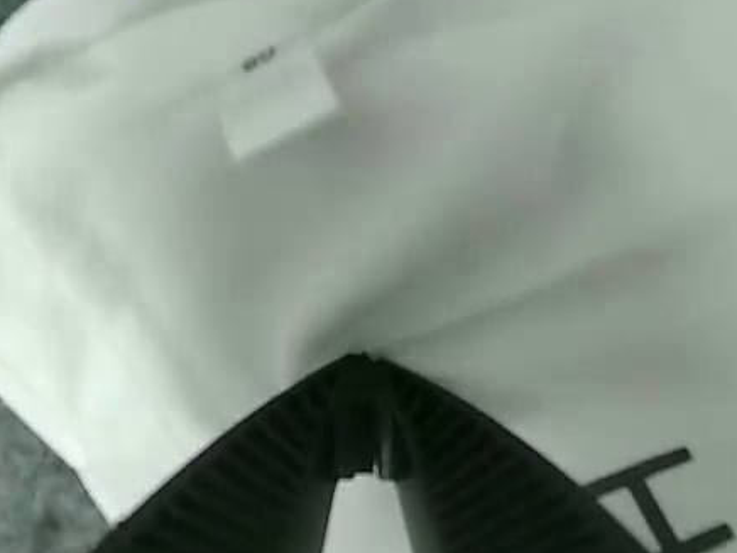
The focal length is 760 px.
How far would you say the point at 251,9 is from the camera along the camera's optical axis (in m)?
0.13

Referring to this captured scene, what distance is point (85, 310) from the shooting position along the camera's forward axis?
143mm

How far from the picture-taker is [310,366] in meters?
0.14

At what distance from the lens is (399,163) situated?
0.13m

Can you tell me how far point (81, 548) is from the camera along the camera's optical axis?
0.457 feet

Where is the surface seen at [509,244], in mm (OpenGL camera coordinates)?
(25, 6, -135)

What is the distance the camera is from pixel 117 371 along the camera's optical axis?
0.15 meters

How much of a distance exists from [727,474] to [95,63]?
135mm

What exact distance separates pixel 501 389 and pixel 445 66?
0.06m

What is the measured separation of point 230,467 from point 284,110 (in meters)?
0.06

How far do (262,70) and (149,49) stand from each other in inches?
0.75

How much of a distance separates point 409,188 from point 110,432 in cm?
7.4

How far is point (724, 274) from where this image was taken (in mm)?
133

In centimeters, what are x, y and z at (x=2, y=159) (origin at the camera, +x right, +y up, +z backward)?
(-6.2, 2.0, -13.4)

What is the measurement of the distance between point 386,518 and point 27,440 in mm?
66

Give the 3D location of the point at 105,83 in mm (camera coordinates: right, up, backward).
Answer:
(-44, 32, -130)

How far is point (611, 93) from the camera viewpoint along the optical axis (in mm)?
126

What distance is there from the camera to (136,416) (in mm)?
148

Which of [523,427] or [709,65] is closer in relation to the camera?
[709,65]
